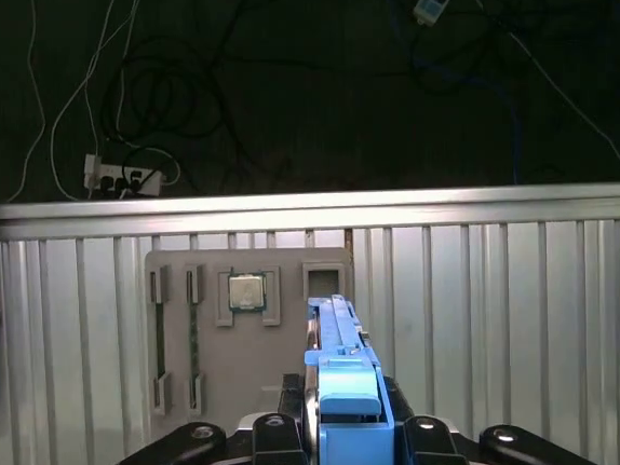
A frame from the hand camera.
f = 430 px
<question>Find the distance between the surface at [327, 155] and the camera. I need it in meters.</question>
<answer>1.261 m.</answer>
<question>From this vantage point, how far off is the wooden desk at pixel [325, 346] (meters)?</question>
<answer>I'd need a view that shows the wooden desk, and this one doesn't.</answer>
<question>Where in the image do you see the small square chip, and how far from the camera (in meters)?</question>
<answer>[244, 290], 0.419 m</answer>
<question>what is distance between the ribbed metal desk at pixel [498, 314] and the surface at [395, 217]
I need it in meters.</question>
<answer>0.147 m.</answer>
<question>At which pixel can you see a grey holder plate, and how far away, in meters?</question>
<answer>[251, 358], 0.433 m</answer>
